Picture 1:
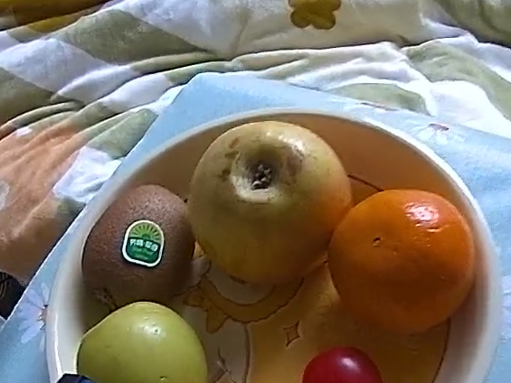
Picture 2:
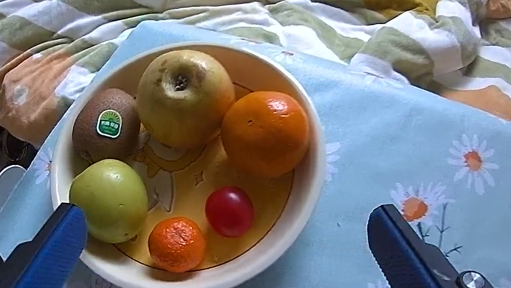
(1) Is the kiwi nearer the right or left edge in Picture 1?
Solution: Left.
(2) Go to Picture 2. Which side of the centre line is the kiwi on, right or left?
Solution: Left.
